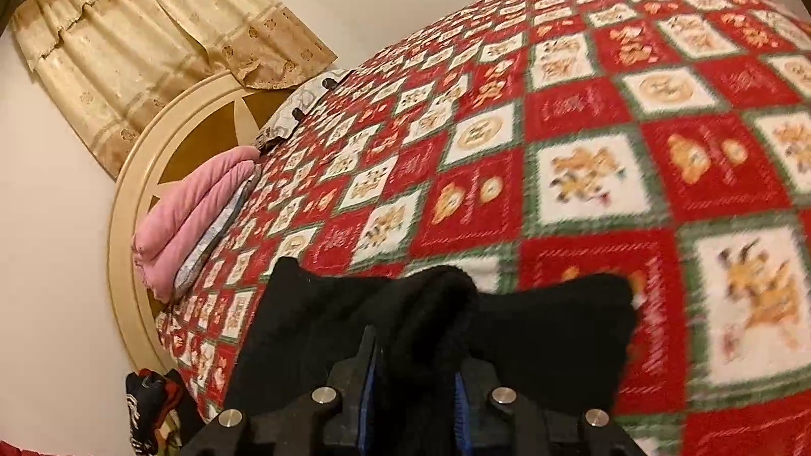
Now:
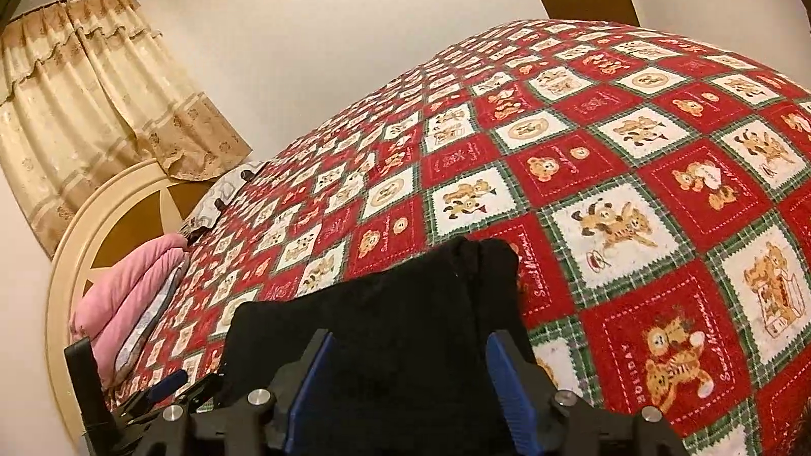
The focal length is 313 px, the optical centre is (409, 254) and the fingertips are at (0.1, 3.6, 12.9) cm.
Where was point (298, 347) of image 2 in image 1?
[350, 337]
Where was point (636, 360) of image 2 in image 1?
out of view
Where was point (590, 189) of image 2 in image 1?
[746, 218]
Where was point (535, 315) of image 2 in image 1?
[634, 397]
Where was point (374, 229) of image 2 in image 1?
[457, 184]
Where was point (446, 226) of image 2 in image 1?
[551, 211]
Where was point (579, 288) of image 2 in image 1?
[697, 379]
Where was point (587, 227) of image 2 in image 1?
[734, 284]
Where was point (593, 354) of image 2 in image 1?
out of view
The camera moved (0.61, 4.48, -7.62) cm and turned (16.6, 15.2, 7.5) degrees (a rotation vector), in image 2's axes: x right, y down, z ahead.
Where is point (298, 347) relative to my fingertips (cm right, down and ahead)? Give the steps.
Same point in image 1: (350, 337)
Lens distortion: small
Without the rotation = (350, 337) rotated by (-16.6, -15.2, -7.5) degrees = (262, 476)
Disparity in y = 476 - 347 = 129 px
Pixels from centre = 476 - 254 = 222 px
Depth = (focal length · move down - pixels from centre · move ahead) / disparity = (313 · 4.48 - 222 · (-7.62)) / 129 = (1402.24 - (-1691.64)) / 129 = 3093.88 / 129 = 24.0 cm
Right of the camera ≈ -9.2 cm
Down from the camera ≈ 7.7 cm
From the fingertips = (right, down, depth) - fingertips = (-9.2, 7.7, 24.0) - (0.1, 3.6, 12.9) = (-9.3, 4.1, 11.1) cm
Between the fingers? no
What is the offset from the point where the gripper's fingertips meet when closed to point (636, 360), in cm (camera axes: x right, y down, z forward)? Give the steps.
Same point in image 1: out of view, so can't triangulate
Estimated depth ≈ 12.9 cm
Right of the camera ≈ 12.3 cm
Down from the camera ≈ 5.7 cm
From the fingertips = (right, down, depth) - fingertips = (12.3, 5.7, 12.9) - (0.1, 3.6, 12.9) = (12.2, 2.1, 0.0) cm
Between the fingers? no
